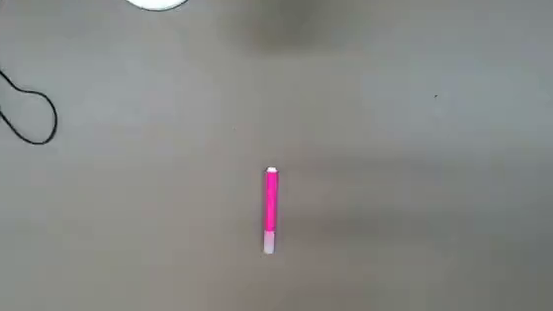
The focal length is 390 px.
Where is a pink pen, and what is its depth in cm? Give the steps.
Location: (269, 210)
Opposite edges: (269, 254), (272, 168)
Span in pixels = sqrt((272 - 269)**2 + (254 - 168)**2) = 86 px
Actual span ~ 13.4 cm
Depth = focal length * actual span / span in pixels = 390 * 13.4 / 86 = 60.8 cm
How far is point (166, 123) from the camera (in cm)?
56.7
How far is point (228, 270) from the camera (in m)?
0.614
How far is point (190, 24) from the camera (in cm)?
53.8
